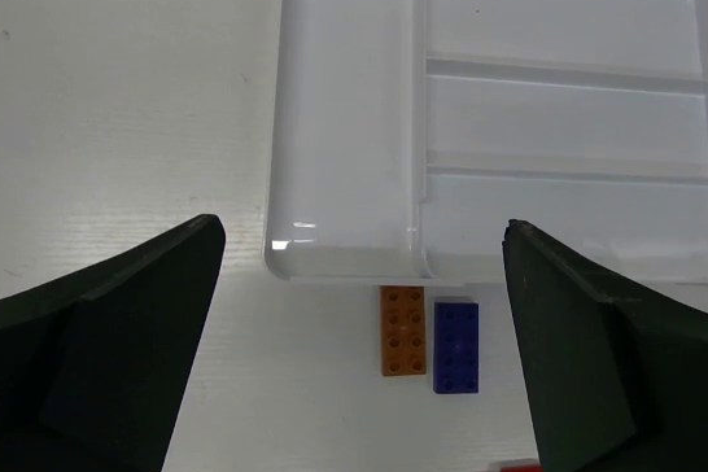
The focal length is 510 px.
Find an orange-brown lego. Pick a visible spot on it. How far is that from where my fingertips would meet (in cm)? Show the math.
Where the fingertips would meet: at (356, 229), depth ≈ 14.9 cm
Orange-brown lego: at (401, 302), depth ≈ 36.6 cm
Forward = object depth - fingertip depth = 36.6 - 14.9 = 21.7 cm
Right of the fingertips ≈ 2.3 cm
Down from the fingertips ≈ 7.7 cm
Distance = sqrt(forward^2 + right^2 + down^2) = sqrt(21.7^2 + 2.3^2 + 7.7^2) = 23.1 cm
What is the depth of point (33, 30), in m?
0.36
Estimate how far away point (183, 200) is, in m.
0.36
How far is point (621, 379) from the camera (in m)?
0.07
